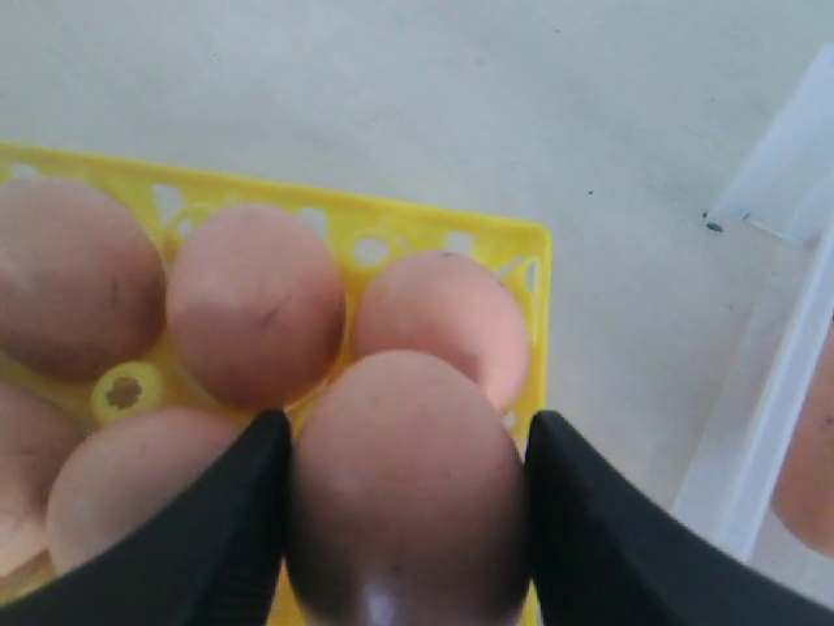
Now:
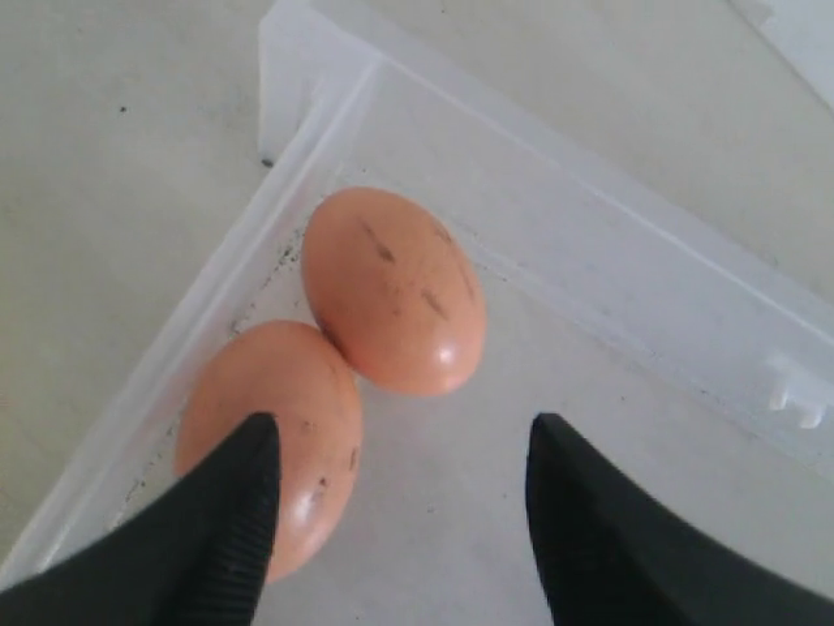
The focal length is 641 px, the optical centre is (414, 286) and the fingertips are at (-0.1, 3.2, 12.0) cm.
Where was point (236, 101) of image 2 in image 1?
[675, 183]
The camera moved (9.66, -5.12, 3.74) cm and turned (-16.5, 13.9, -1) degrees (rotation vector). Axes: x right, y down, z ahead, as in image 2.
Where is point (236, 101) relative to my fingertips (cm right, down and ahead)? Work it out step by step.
Same point in image 1: (675, 183)
Lens distortion: small
Corrected for the turn = (675, 183) rotated by (16.5, -13.9, 1) degrees = (524, -4)
Shift in x = 524 - 236 = 288 px
Pixels from centre = 524 - 414 = 110 px
Depth = (focal length × move right - pixels from centre × move ahead) / shift = (641 × 9.66 - 110 × 3.74) / 288 = (6192.06 - 411.4) / 288 = 5780.66 / 288 = 20.1 cm
Right of the camera = (x - centre x) × depth / focal length = (236 - 414) × 20.1 / 641 = -5.6 cm
Down from the camera = (y - centre y) × depth / focal length = (101 - 286) × 20.1 / 641 = -5.8 cm
From the fingertips = (right, down, depth) - fingertips = (-5.6, -5.8, 20.1) - (-0.1, 3.2, 12.0) = (-5.5, -9.0, 8.1) cm
Between the fingers? no
